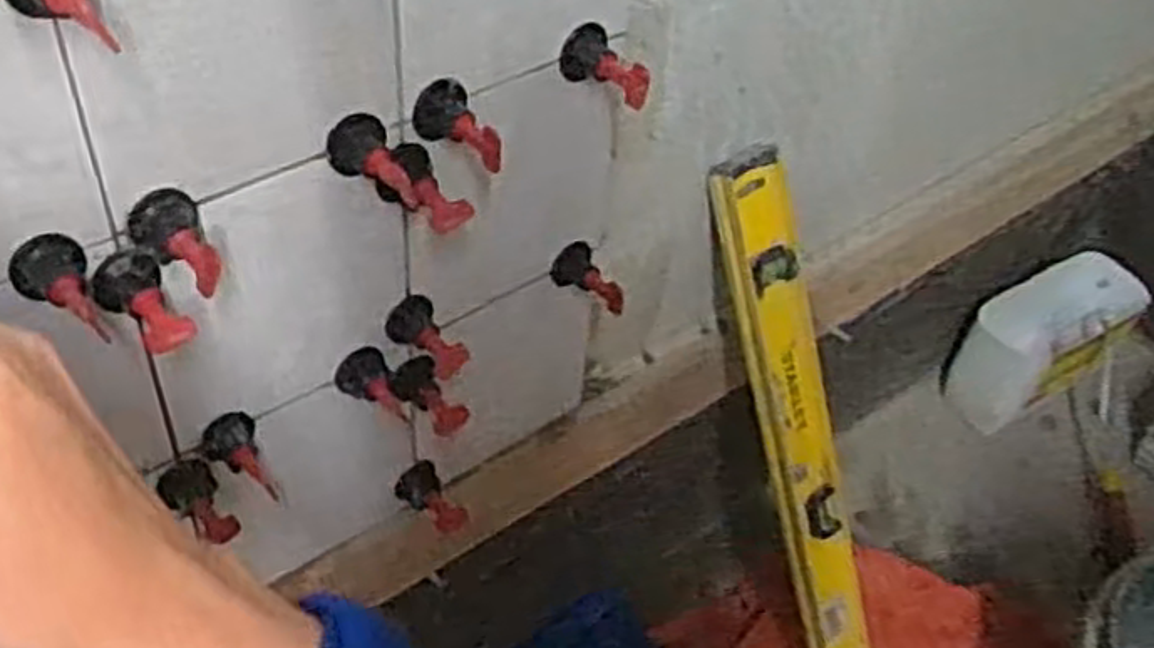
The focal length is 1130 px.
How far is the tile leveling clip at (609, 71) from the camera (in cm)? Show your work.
Endpoints: (563, 43), (651, 82)
Real size ≈ 5.1 cm
Apparent size = √((651 - 563)² + (82 - 43)²) = 96 px
Distance from the camera = focal length × real size / apparent size = 1130 × 5.1 / 96 = 60.0 cm
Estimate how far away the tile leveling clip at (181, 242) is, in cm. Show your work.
Endpoints: (131, 208), (221, 277)
Real size ≈ 4.9 cm
Apparent size = √((221 - 131)² + (277 - 208)²) = 113 px
Distance from the camera = focal length × real size / apparent size = 1130 × 4.9 / 113 = 49.0 cm
